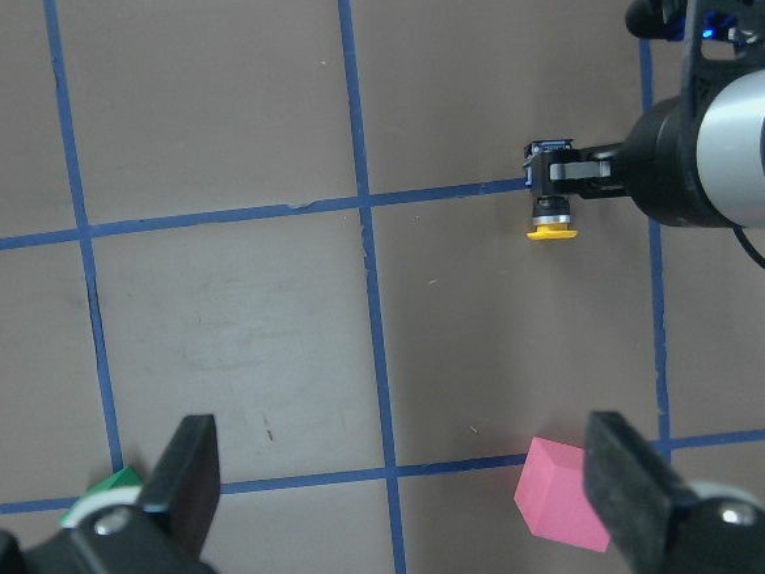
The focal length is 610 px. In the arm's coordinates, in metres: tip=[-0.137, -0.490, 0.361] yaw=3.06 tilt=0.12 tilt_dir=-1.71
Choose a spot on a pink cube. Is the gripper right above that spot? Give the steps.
Pink cube: pixel (550, 501)
Going straight down, the gripper lands at: (377, 286)
Offset right in the picture ≈ 0.132 m
Offset up in the picture ≈ -0.161 m
Picture right, in the arm's axes = (cos(yaw), sin(yaw)) = (cos(3.06), sin(3.06)) = (-0.997, 0.082)
Picture up, in the arm's axes = (-sin(yaw), cos(yaw)) = (-0.082, -0.997)
Move = offset right × picture right + offset up × picture up = 0.132 × (-0.997, 0.082) + (-0.161) × (-0.082, -0.997) = (-0.118, 0.171) m
Target = tip + move = (-0.137, -0.490) + (-0.118, 0.171) = (-0.255, -0.319) m
Length of the move = √((-0.118)² + 0.171²) = 0.208 m
Lined up (within 0.02 m)? 0.208 ≥ 0.02, so no
